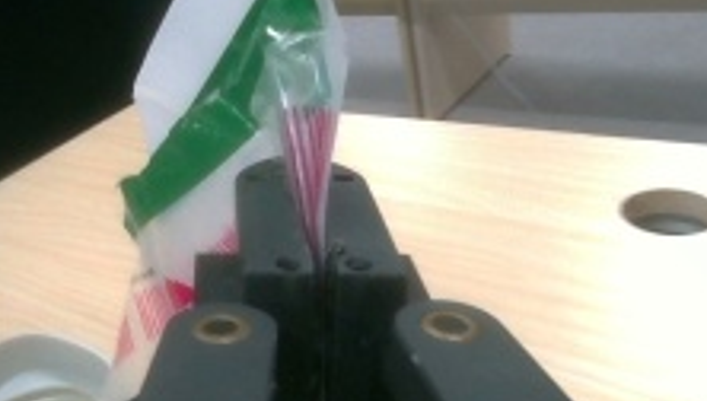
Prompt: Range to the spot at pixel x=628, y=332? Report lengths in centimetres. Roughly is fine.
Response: It's about 37 centimetres away.

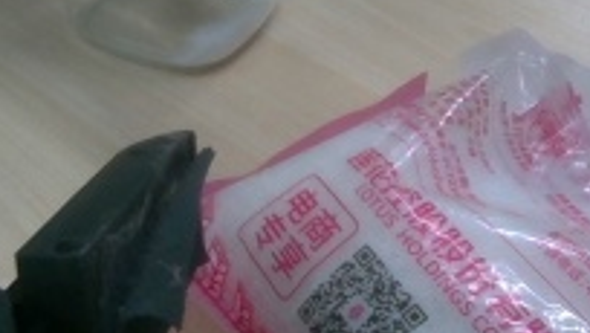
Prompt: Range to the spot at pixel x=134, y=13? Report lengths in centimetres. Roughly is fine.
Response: It's about 24 centimetres away.

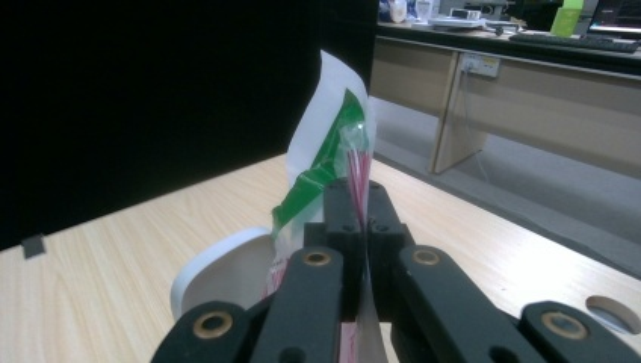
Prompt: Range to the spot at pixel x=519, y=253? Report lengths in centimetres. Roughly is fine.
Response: It's about 45 centimetres away.

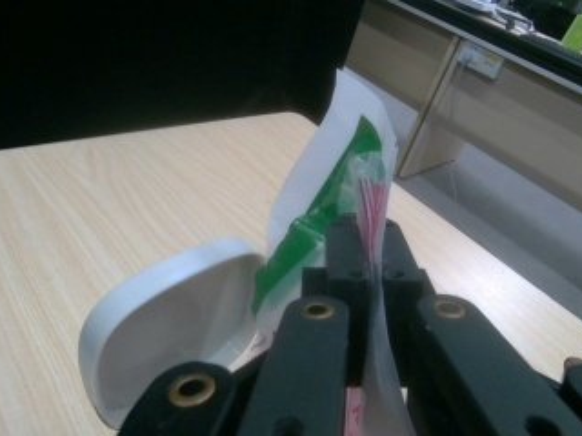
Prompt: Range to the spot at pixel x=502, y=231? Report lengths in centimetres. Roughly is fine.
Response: It's about 180 centimetres away.

